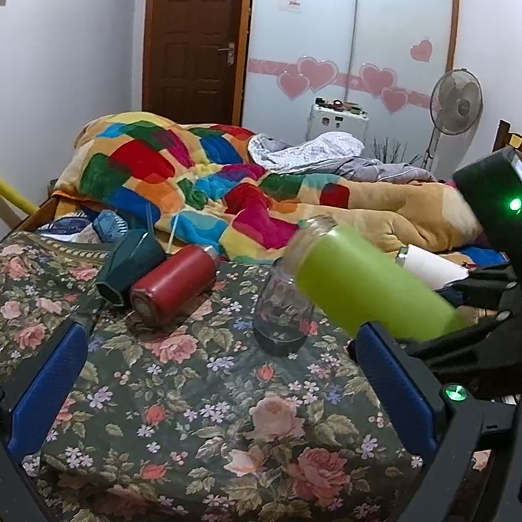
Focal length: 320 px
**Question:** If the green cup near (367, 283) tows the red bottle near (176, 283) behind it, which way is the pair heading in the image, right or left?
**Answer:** right

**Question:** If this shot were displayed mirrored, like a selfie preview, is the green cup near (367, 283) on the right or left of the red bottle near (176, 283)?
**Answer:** left

